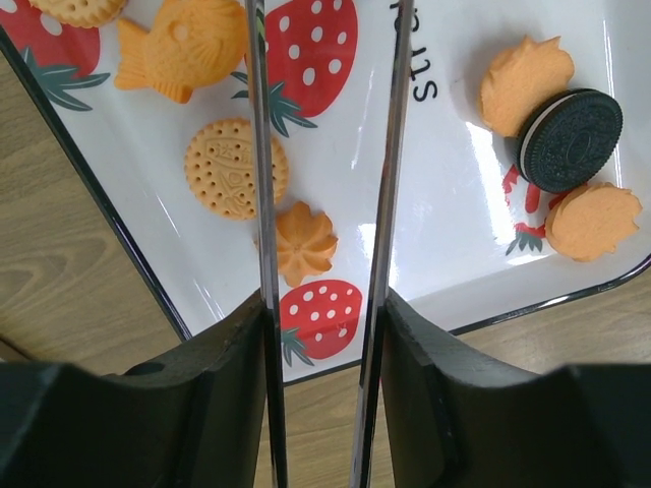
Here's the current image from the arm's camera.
Pushing it away from the image centre, which direction does the black cookie at (568, 137) go: left or right?
right
Which side of the black cookie at (568, 137) do I put my fingers on to slide it farther from the gripper, right or left, in the camera view?
left
